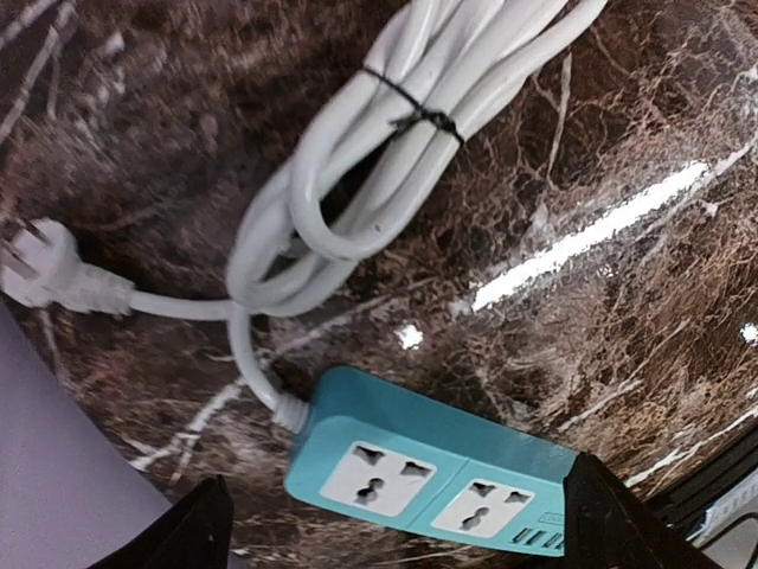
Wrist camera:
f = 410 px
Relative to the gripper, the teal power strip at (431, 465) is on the right.
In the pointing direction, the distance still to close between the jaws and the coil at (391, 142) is 43 millimetres.
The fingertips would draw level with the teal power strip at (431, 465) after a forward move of 35 millimetres.
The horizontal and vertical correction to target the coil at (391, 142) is 3 millimetres right and 80 millimetres up.
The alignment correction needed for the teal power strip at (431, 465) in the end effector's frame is 19 millimetres right and 26 millimetres down.
